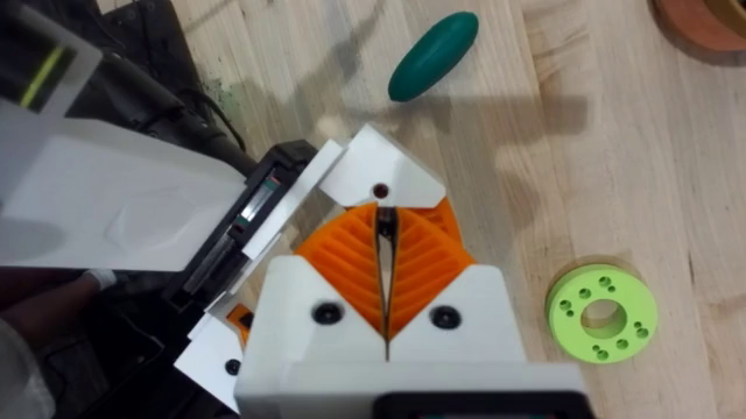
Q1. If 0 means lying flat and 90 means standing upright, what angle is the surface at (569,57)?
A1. Approx. 0 deg.

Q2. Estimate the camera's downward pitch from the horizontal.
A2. Approx. 74 deg.

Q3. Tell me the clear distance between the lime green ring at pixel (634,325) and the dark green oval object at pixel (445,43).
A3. Approx. 20.1 cm.

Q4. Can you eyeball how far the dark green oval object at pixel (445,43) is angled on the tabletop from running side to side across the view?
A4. Approx. 45 deg.

